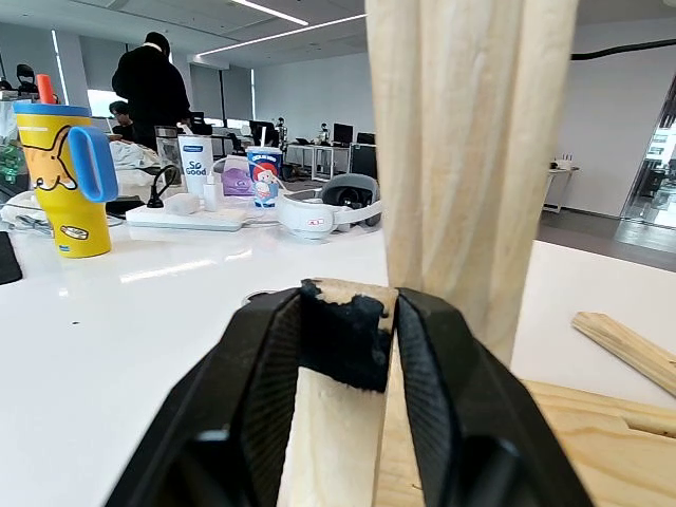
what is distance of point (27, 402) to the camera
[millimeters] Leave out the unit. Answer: 223
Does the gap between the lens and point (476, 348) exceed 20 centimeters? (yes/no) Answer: no
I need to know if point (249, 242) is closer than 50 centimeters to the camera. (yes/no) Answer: no
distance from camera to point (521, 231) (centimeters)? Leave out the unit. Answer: 7.8
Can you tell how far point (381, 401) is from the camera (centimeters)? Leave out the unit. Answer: 9.8
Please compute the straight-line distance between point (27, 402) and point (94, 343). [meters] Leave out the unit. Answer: 0.073
